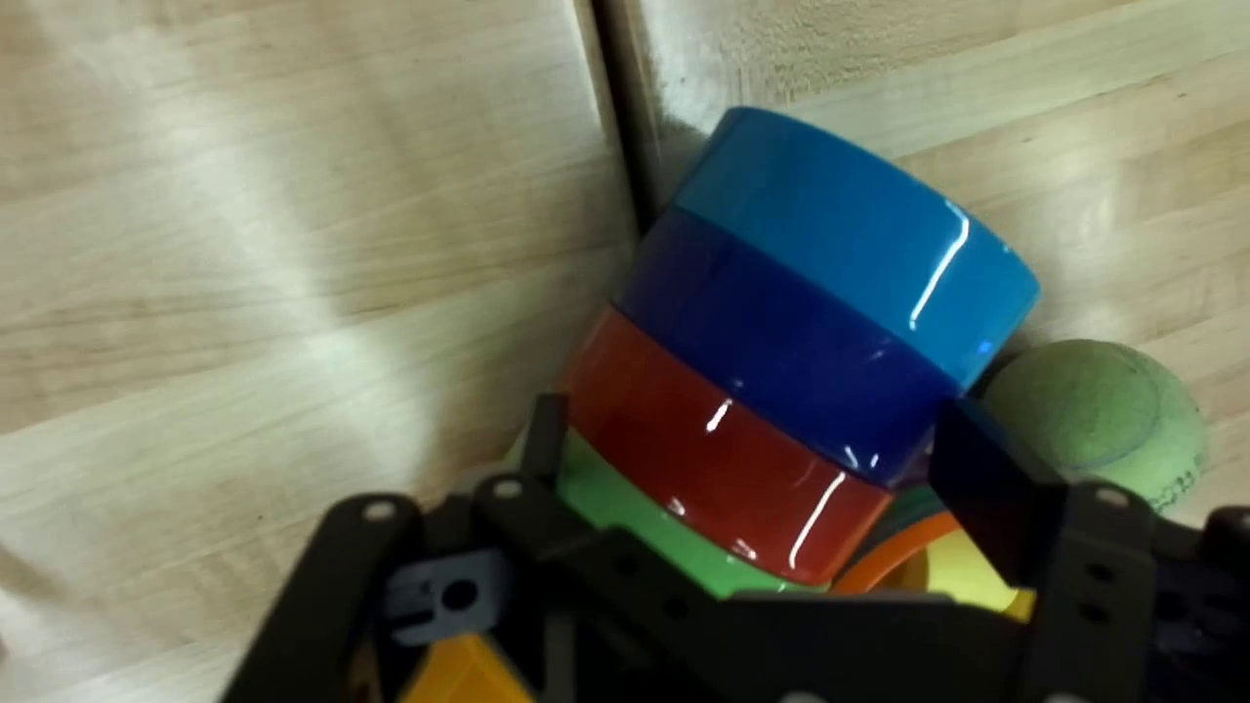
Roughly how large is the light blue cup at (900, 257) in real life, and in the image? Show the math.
Real size ≈ 8.1 cm
Edge pixels: (710, 138), (1013, 329)
Apparent size = √((1013 − 710)² + (329 − 138)²) = 358 px
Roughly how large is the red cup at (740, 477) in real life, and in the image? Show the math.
Real size ≈ 7.7 cm
Edge pixels: (571, 364), (852, 552)
Apparent size = √((852 − 571)² + (552 − 364)²) = 338 px
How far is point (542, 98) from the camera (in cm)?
19.8
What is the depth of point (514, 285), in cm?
21.2
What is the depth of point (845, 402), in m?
0.144
